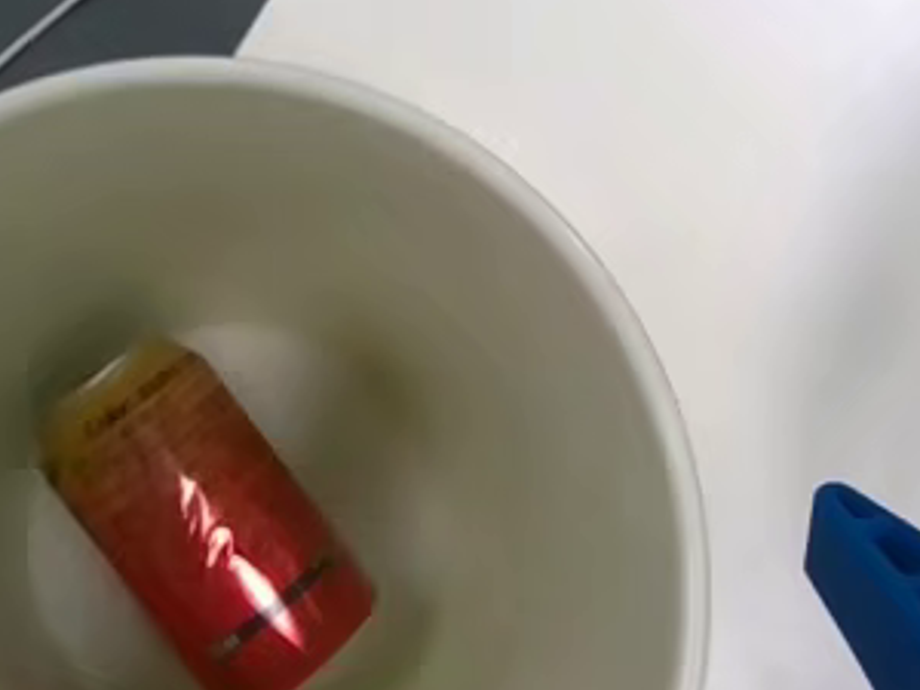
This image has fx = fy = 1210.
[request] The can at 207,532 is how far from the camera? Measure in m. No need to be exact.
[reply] 0.38 m or so.
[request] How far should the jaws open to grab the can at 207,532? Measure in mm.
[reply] Approximately 61 mm.
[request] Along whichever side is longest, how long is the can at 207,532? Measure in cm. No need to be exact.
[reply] I'd guess 12 cm.
